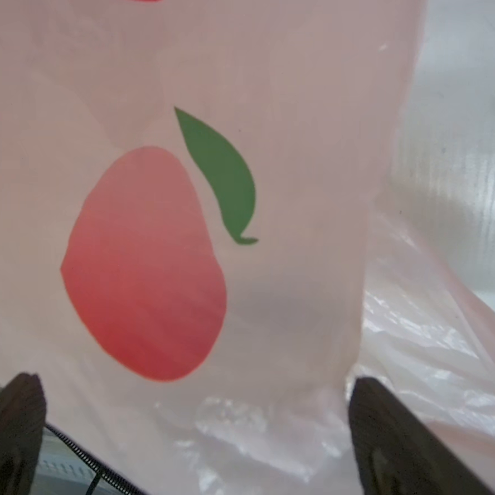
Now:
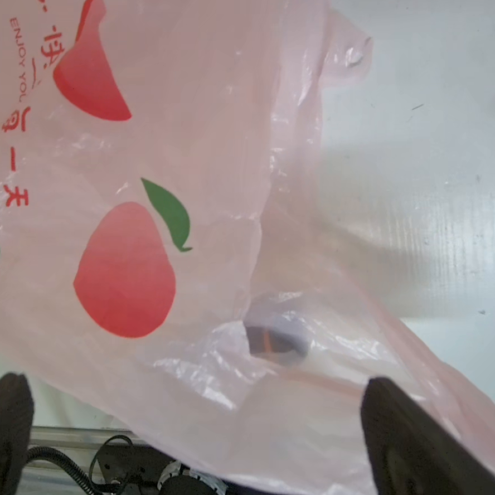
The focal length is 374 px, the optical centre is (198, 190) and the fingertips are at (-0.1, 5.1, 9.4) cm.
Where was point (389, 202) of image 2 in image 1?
[483, 157]
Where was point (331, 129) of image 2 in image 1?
[430, 52]
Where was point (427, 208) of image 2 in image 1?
out of view
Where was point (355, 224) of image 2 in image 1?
[433, 182]
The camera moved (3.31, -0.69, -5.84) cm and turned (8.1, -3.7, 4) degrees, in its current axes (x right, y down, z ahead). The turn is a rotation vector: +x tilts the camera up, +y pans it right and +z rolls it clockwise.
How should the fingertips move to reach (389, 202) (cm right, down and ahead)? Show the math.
Same point in image 1: (483, 157)
Lens distortion: small
Corrected for the turn = (483, 157) rotated by (-8.1, 3.7, -4) degrees = (520, 188)
Disparity in x = 520 - 389 = 131 px
Pixels from centre = 520 - 198 = 322 px
Depth = (focal length * move right - pixels from centre * move ahead) / disparity = (374 * 3.31 - 322 * (-5.84)) / 131 = (1237.94 - (-1880.48)) / 131 = 3118.42 / 131 = 23.8 cm
Right of the camera = (x - centre x) * depth / focal length = (389 - 198) * 23.8 / 374 = 12.2 cm
Down from the camera = (y - centre y) * depth / focal length = (202 - 190) * 23.8 / 374 = 0.8 cm
Offset = (right, down, depth) - fingertips = (12.2, 0.8, 23.8) - (-0.1, 5.1, 9.4) = (12.3, -4.3, 14.4) cm
Is that point where the fingertips would close? no
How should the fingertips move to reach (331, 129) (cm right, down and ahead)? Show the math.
Same point in image 1: (430, 52)
Lens distortion: small
Corrected for the turn = (430, 52) rotated by (-8.1, 3.7, -4) degrees = (445, 89)
Disparity in x = 445 - 331 = 114 px
Pixels from centre = 445 - 198 = 247 px
Depth = (focal length * move right - pixels from centre * move ahead) / disparity = (374 * 3.31 - 247 * (-5.84)) / 114 = (1237.94 - (-1442.48)) / 114 = 2680.42 / 114 = 23.5 cm
Right of the camera: about 8.4 cm
Down from the camera: about -3.6 cm
Offset = (right, down, depth) - fingertips = (8.4, -3.6, 23.5) - (-0.1, 5.1, 9.4) = (8.5, -8.7, 14.1) cm
Is that point where the fingertips would close? no
